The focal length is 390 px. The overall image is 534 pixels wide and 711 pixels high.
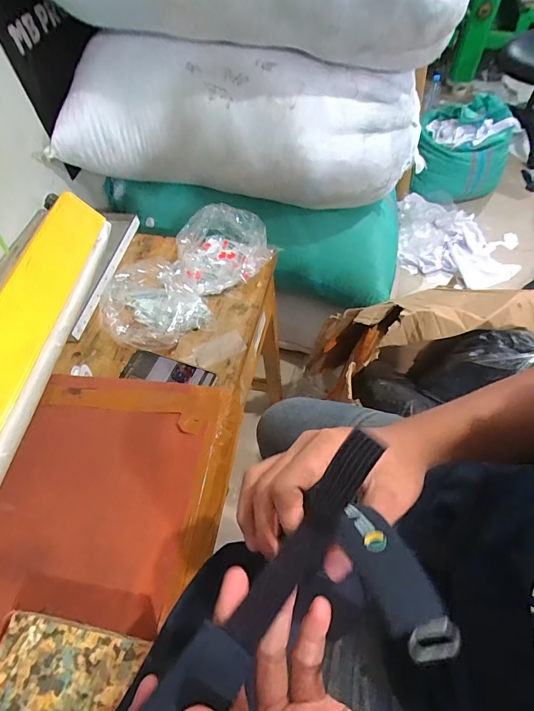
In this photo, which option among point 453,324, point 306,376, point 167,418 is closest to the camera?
point 167,418

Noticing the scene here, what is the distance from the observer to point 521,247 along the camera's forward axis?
168.9cm

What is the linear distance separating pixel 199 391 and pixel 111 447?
12.6cm

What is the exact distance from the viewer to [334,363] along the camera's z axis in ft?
3.935

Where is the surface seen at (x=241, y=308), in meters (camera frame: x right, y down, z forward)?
(-0.049, -0.092, 0.762)

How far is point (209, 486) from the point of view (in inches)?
17.83

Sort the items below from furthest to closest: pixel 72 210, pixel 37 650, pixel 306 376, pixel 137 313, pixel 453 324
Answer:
1. pixel 306 376
2. pixel 453 324
3. pixel 137 313
4. pixel 37 650
5. pixel 72 210

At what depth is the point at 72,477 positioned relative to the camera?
45.7cm

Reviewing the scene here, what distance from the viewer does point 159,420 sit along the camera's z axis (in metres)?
0.489

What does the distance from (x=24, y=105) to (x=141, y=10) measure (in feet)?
1.093

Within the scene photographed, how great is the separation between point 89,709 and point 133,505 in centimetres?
16.9

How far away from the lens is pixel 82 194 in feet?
3.678

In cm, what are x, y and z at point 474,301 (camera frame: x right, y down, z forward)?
(56.0, -14.5, 104.7)

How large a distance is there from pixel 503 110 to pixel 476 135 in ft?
0.697

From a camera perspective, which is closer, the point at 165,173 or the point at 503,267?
the point at 165,173

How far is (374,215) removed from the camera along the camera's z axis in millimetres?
1103

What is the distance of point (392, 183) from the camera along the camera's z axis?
3.255 ft

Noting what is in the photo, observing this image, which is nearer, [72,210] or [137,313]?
[72,210]

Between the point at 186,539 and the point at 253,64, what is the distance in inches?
38.78

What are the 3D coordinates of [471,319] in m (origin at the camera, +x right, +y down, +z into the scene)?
(0.508, -0.089, 0.965)

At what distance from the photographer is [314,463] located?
274 mm

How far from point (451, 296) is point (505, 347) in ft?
0.675

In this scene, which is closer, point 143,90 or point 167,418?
point 167,418
